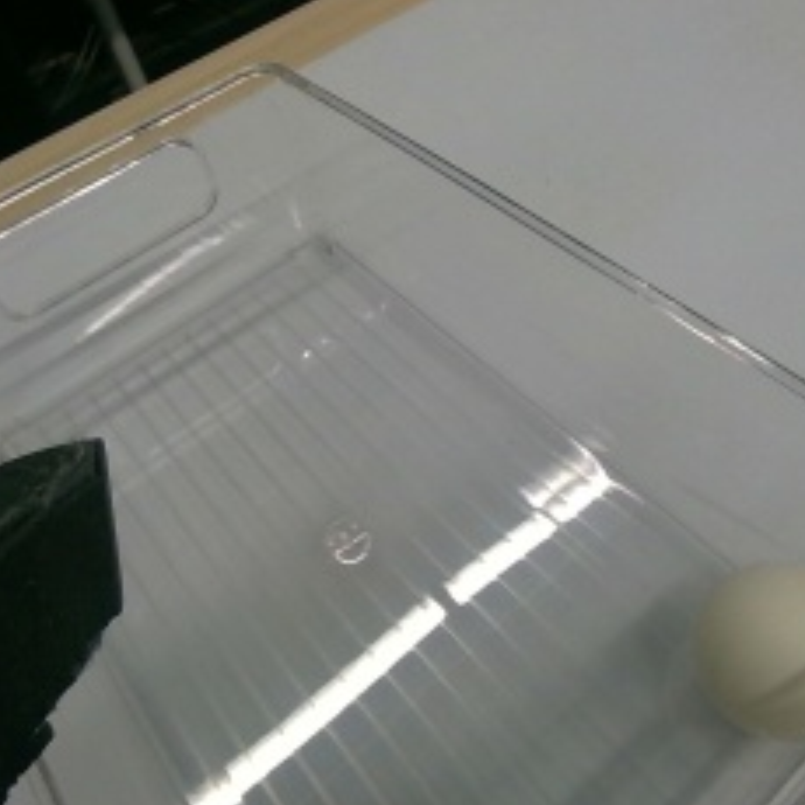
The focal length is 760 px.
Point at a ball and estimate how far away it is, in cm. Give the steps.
Location: (785, 645)
Endpoints: (791, 568), (791, 740)
Size in pixels = 740 - 568 = 172 px
Physical size ≈ 3.7 cm
Distance from the camera = focal length * physical size / size in pixels = 760 * 3.7 / 172 = 16.3 cm
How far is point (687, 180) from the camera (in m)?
0.32
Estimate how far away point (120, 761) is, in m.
0.21
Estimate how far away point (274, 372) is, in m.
0.29
